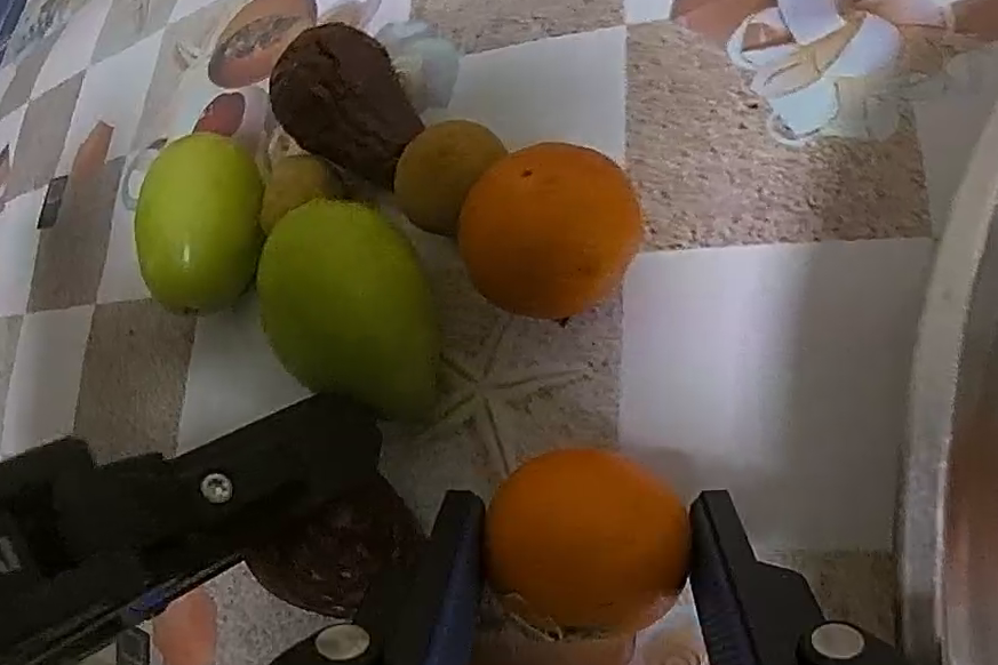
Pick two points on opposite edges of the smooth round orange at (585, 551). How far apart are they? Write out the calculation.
Real span ~ 2.9 cm
Endpoints: (582, 627), (591, 449)
Span in the image = sqrt((591 - 582)**2 + (627 - 449)**2) = 178 px
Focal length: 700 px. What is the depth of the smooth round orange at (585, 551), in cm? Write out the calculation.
Distance = focal length * real span / span in the image = 700 * 2.9 / 178 = 11.4 cm
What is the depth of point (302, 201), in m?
0.16
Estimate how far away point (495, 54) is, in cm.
17.4
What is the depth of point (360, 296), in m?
0.13
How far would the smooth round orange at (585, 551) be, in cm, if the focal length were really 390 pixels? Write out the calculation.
Distance = focal length * real span / span in the image = 390 * 2.9 / 178 = 6.4 cm
